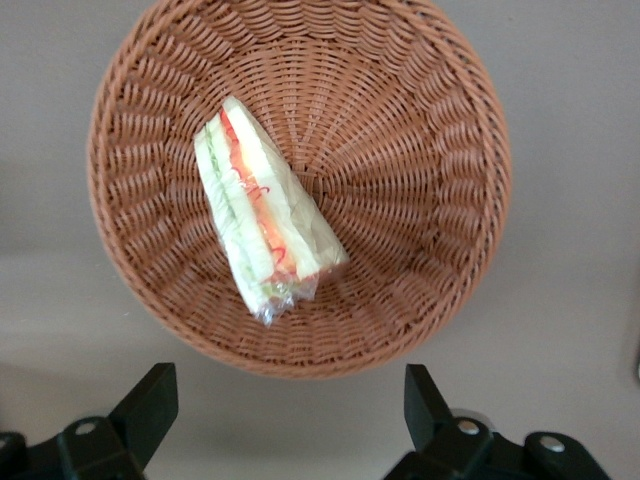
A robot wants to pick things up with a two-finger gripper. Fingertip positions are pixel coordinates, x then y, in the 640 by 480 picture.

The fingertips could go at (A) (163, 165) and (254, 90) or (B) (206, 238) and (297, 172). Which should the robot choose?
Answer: B

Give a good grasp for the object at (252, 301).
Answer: [[205, 237], [297, 170]]

